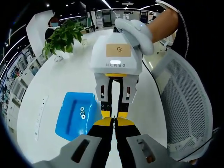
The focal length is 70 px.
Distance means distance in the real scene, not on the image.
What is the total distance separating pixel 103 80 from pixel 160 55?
2.374 m

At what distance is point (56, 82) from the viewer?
36.4 centimetres

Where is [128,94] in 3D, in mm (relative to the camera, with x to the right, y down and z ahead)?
(31, 20, 147)

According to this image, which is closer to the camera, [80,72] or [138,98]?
[138,98]

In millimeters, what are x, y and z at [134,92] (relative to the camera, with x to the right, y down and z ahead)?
(43, 16, 143)

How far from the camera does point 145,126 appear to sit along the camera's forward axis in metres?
0.195

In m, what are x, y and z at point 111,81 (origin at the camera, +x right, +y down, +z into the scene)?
(-0.005, -0.005, 0.148)

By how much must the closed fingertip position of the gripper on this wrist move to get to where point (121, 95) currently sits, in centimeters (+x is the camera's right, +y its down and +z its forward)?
(1.4, -3.7, 3.5)

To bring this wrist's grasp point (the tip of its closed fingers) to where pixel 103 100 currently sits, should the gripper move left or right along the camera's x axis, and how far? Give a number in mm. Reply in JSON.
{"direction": "left", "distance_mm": 24}

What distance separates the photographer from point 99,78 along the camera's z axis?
0.142 meters

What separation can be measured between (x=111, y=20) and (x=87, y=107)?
6200 mm

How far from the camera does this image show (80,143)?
0.138 feet

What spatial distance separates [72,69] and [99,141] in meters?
0.481

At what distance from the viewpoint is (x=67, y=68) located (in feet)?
1.441

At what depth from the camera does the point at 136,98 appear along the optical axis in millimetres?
265

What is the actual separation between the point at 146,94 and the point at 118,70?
0.240m

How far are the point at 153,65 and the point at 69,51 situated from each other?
1679mm

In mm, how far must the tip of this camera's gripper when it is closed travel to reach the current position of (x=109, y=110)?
39

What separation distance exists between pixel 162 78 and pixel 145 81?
99 mm

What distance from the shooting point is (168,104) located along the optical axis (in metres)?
0.238

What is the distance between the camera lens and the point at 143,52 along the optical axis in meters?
0.083

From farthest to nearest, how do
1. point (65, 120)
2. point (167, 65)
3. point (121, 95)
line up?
point (167, 65)
point (65, 120)
point (121, 95)

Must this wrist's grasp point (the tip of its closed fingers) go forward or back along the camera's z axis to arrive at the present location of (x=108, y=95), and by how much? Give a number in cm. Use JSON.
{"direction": "forward", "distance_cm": 3.6}

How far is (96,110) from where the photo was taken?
24.5 cm

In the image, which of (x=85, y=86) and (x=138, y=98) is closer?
(x=138, y=98)

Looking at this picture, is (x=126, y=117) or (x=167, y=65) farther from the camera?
(x=167, y=65)

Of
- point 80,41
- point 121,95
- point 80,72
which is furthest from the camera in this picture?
point 80,41
